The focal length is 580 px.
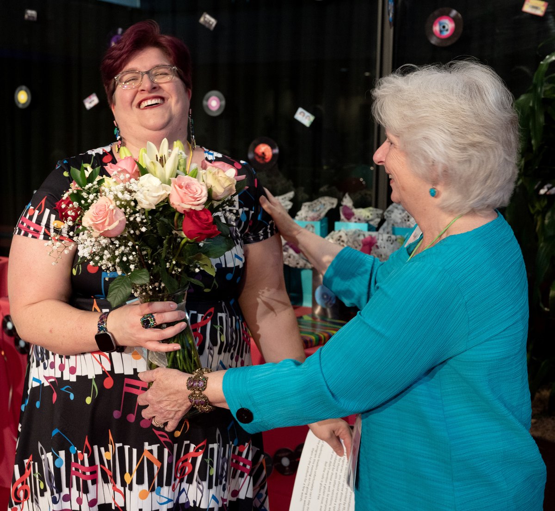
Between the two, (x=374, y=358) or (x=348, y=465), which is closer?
(x=374, y=358)

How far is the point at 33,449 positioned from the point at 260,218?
802 mm

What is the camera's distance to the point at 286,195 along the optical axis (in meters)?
3.61

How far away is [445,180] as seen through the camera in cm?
114

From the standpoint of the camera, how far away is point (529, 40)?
3855 millimetres

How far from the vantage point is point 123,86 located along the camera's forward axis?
4.87ft

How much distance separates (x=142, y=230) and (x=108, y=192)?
0.30 ft

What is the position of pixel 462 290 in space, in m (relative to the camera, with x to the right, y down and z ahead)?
(0.34, 0.06, 1.06)

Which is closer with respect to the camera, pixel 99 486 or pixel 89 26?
pixel 99 486

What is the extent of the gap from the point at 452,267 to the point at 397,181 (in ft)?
0.80

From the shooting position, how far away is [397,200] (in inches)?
51.0

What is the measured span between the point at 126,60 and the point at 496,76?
90cm

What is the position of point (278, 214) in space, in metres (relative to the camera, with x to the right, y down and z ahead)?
(0.00, -0.12, 1.69)

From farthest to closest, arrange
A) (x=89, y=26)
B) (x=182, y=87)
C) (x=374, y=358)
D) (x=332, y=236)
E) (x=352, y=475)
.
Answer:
(x=89, y=26) → (x=332, y=236) → (x=182, y=87) → (x=352, y=475) → (x=374, y=358)

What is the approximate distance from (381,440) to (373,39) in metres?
3.43

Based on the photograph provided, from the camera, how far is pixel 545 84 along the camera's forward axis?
2943 mm

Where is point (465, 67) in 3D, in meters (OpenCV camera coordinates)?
(0.40, -0.40, 1.23)

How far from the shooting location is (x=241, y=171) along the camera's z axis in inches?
62.1

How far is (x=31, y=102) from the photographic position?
5.31 meters

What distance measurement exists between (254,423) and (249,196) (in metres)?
0.64

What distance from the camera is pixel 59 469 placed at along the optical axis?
4.44 feet

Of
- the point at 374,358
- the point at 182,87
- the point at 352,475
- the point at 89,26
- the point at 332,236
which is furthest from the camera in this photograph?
the point at 89,26

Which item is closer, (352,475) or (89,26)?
(352,475)
